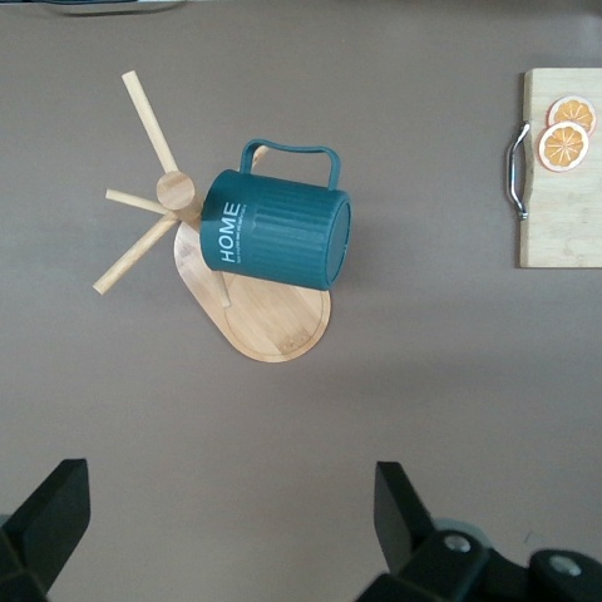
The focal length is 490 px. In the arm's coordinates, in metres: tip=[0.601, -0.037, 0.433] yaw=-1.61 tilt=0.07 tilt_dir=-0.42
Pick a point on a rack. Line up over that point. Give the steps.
Rack: pixel (177, 192)
Where the gripper would land: (245, 349)
Error right in the picture ≈ -0.038 m
Error up in the picture ≈ 0.132 m
Picture right, in the arm's axes = (cos(yaw), sin(yaw)) = (cos(-1.61), sin(-1.61)) = (-0.039, -0.999)
Picture up, in the arm's axes = (-sin(yaw), cos(yaw)) = (0.999, -0.039)
Move = error right × picture right + error up × picture up = -0.038 × (-0.039, -0.999) + 0.132 × (0.999, -0.039) = (0.133, 0.033) m
Goal = tip + move = (0.601, -0.037) + (0.133, 0.033) = (0.734, -0.004) m
Distance to move = √(0.133² + 0.033²) = 0.137 m
Lined up already (within 0.02 m)? 0.137 ≥ 0.02, so no
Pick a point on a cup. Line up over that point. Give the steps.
Cup: pixel (277, 231)
Where the gripper would land: (245, 349)
Error right in the picture ≈ 0.027 m
Error up in the picture ≈ 0.111 m
Picture right, in the arm's axes = (cos(yaw), sin(yaw)) = (cos(-1.61), sin(-1.61)) = (-0.039, -0.999)
Picture up, in the arm's axes = (-sin(yaw), cos(yaw)) = (0.999, -0.039)
Move = error right × picture right + error up × picture up = 0.027 × (-0.039, -0.999) + 0.111 × (0.999, -0.039) = (0.110, -0.031) m
Goal = tip + move = (0.601, -0.037) + (0.110, -0.031) = (0.711, -0.068) m
Distance to move = √(0.110² + (-0.031)²) = 0.114 m
Lined up already (within 0.02 m)? 0.114 ≥ 0.02, so no
